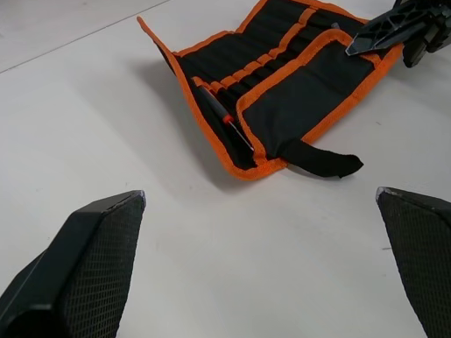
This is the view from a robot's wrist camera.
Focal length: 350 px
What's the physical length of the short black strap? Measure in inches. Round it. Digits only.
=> 2
